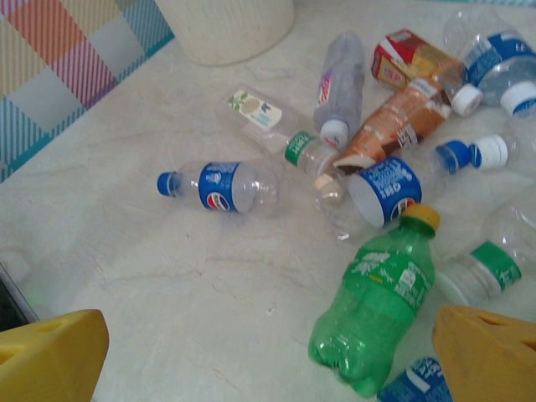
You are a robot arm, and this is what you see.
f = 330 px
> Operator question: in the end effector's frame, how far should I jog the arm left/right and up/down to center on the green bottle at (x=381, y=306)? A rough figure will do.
right 82 mm; down 99 mm
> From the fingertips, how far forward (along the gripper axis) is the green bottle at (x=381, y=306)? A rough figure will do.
111 mm
